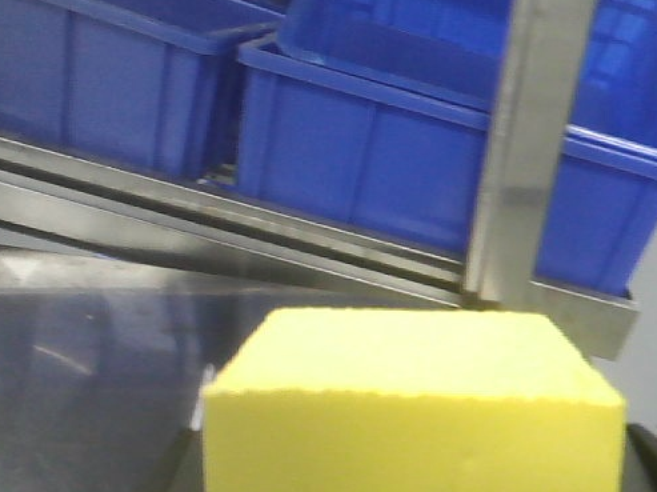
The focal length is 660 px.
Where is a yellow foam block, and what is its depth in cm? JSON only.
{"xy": [409, 488], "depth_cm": 8.0}
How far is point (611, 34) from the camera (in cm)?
91.0
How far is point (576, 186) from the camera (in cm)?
67.8
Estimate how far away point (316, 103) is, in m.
0.664
